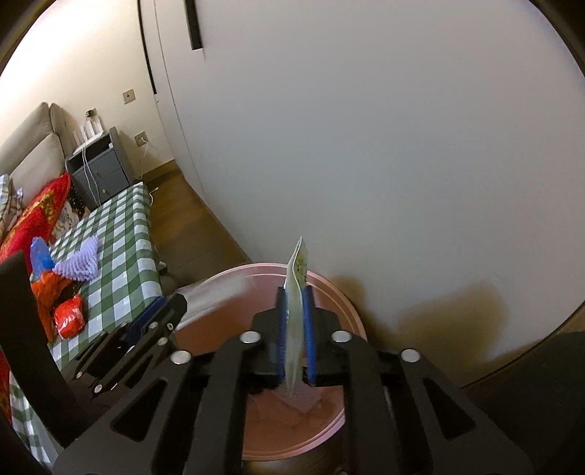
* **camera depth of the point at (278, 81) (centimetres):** 15.8
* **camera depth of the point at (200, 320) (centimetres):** 29.1
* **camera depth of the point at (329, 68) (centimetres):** 11.4
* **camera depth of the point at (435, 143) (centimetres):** 9.0
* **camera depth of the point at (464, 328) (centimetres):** 12.2
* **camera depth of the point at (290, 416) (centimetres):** 32.7
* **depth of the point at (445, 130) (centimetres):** 8.1
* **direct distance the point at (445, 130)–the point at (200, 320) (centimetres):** 34.0
